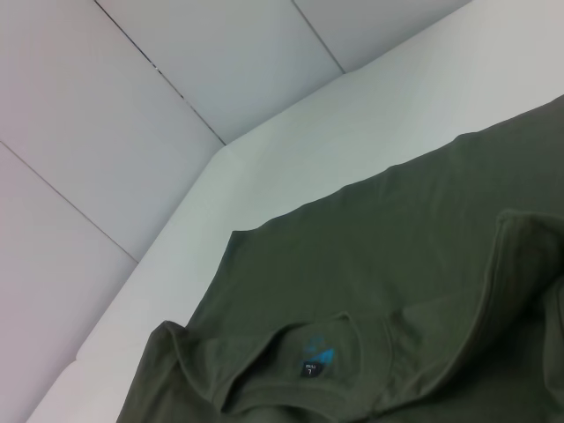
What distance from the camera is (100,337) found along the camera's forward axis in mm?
861

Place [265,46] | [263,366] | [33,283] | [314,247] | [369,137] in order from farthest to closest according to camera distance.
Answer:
[265,46] → [33,283] → [369,137] → [314,247] → [263,366]

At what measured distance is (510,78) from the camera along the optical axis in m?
0.579

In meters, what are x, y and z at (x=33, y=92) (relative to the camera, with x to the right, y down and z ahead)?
(-0.443, -0.213, 0.945)

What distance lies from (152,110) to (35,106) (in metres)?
0.242

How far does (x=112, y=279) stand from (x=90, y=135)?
27.5 cm

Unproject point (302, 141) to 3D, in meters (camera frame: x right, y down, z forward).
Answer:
(0.027, -0.122, 0.897)

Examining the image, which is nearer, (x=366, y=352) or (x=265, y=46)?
(x=366, y=352)

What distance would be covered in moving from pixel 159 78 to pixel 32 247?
1.480ft

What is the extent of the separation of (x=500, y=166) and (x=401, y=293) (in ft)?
0.477

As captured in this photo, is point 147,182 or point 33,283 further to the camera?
point 147,182

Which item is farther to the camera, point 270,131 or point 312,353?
point 270,131

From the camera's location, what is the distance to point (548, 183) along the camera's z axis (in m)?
0.417

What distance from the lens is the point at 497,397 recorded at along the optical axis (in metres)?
0.313

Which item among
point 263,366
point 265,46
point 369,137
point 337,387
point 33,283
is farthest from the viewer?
point 265,46

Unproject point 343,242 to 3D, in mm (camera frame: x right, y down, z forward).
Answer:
(60, 31, 561)

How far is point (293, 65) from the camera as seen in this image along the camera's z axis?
3.390 ft

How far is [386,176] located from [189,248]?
0.408m

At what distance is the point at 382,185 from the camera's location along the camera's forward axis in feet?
1.943

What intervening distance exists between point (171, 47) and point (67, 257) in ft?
1.529

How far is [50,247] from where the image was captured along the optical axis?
91.7 centimetres

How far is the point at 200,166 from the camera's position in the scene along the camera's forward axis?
119.6cm

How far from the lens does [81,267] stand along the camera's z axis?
37.35 inches
